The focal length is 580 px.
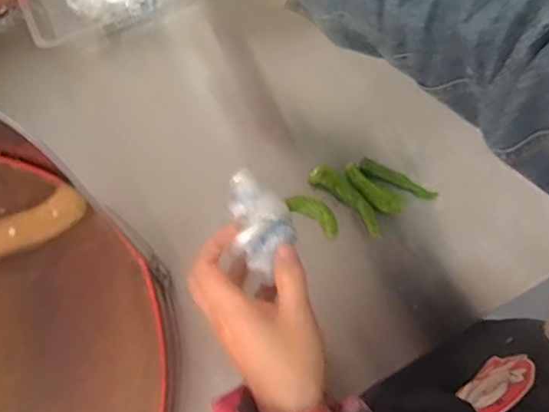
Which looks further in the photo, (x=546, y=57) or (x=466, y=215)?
(x=466, y=215)

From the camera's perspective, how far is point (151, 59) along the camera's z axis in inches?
33.09

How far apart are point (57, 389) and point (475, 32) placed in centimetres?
45.0

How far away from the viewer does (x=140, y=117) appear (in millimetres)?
850

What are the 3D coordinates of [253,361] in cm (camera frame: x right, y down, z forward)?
(-1.3, 9.4, 36.2)

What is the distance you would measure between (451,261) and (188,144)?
461mm

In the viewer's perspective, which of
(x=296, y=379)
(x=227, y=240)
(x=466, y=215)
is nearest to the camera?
(x=296, y=379)

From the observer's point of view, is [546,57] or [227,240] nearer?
[546,57]

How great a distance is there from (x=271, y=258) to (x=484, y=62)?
0.609ft

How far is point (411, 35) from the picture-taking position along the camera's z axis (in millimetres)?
391

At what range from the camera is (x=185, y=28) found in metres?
0.843

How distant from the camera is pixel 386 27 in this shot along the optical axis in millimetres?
407

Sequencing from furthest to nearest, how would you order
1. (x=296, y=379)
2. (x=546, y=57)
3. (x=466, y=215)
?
(x=466, y=215), (x=296, y=379), (x=546, y=57)

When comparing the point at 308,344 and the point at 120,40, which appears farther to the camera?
the point at 120,40

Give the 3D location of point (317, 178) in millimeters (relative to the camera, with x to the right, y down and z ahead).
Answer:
(47, -31, 624)

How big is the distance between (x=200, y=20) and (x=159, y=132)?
17.5 cm

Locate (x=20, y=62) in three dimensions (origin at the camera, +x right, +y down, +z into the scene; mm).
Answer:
(-333, -189, 758)

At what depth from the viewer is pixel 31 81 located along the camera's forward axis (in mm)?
768

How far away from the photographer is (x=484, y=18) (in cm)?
34.5

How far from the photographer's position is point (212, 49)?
0.862 m

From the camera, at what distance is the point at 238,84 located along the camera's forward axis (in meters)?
0.878

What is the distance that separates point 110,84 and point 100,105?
0.109 ft

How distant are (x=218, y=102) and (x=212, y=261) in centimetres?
53.7
